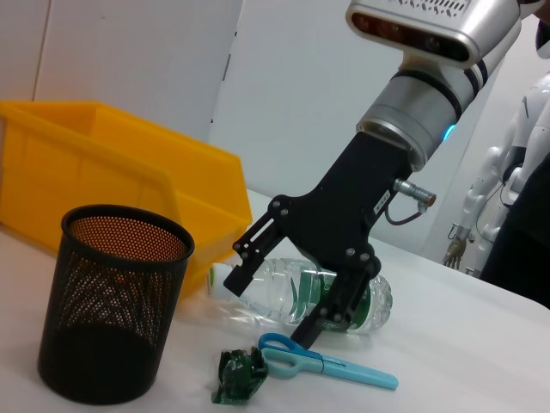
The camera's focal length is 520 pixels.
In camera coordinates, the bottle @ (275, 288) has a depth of 473 millimetres.
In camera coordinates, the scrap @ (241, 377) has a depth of 364 millimetres.
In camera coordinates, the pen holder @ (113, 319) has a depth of 317 millimetres.
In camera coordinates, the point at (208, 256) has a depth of 490 millimetres.
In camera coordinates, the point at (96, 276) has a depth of 304 millimetres.
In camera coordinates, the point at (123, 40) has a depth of 600 millimetres.
